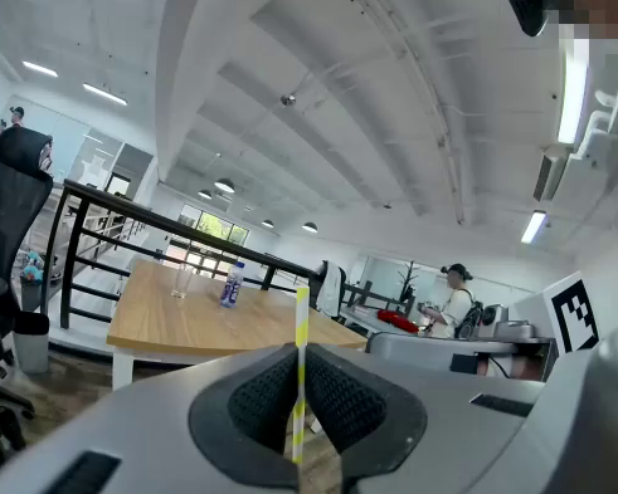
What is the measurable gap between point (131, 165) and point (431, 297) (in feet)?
32.34

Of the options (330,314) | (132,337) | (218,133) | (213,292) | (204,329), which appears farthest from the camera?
(218,133)

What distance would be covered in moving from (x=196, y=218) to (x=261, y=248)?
9.153 feet

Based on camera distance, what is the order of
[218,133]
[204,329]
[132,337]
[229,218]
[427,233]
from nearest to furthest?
1. [132,337]
2. [204,329]
3. [218,133]
4. [427,233]
5. [229,218]

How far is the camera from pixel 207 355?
0.45 m

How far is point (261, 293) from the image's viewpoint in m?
1.50

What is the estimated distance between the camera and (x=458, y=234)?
201.89 inches

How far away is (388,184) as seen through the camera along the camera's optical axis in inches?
202.35

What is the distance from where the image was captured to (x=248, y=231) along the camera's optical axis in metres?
7.34

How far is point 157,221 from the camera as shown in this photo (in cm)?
111.9

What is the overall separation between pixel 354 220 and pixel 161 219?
666.7 centimetres

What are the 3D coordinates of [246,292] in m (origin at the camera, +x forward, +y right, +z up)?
(1.348, -0.469, -0.338)

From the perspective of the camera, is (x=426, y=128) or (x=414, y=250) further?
(x=414, y=250)

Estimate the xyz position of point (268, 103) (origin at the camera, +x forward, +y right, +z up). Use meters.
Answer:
(3.655, -0.861, 3.230)

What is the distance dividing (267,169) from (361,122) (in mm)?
3644

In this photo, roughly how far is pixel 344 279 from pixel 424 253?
4871 mm

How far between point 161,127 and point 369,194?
5759 mm

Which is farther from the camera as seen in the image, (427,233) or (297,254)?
(297,254)

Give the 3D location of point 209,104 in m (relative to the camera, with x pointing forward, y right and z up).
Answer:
(3.848, -2.461, 3.653)

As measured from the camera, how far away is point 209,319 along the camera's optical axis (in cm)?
64.5

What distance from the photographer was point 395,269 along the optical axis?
20.406ft

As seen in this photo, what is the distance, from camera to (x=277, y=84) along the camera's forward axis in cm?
315.5

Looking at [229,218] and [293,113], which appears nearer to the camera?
[293,113]
